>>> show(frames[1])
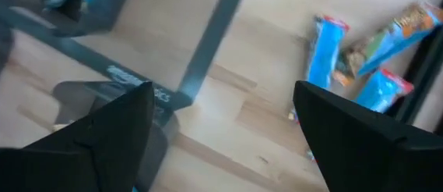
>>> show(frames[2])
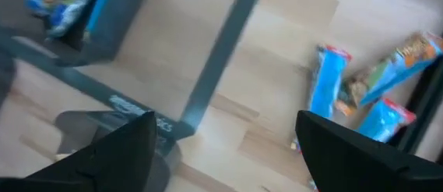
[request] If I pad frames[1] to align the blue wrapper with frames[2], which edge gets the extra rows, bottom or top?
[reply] top
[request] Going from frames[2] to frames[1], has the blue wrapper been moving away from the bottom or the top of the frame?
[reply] the bottom
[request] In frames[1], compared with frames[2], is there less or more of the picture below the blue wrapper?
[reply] more
